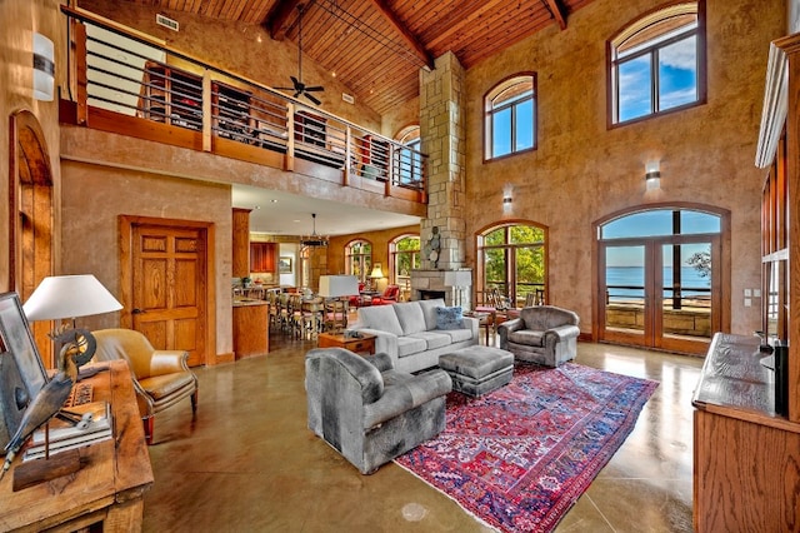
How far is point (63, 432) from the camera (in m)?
1.298
